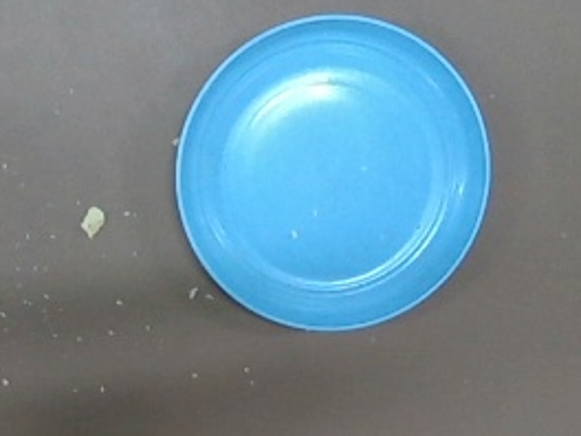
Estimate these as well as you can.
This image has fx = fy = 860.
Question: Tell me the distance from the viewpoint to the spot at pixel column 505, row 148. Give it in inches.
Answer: 23.0

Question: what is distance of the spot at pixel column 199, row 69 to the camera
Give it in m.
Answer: 0.547

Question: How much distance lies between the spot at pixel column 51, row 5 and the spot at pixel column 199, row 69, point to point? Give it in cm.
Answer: 10.2

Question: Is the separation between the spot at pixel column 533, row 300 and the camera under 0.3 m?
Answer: No

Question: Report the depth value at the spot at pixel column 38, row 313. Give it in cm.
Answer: 54.7

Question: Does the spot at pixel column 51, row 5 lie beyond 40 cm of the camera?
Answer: Yes

